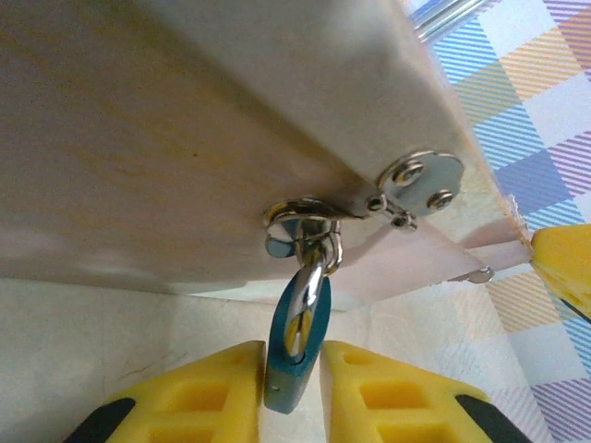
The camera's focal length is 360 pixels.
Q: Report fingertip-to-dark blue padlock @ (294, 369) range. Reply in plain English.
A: From the fingertips, the distance to the dark blue padlock @ (294, 369) comes to 20mm.
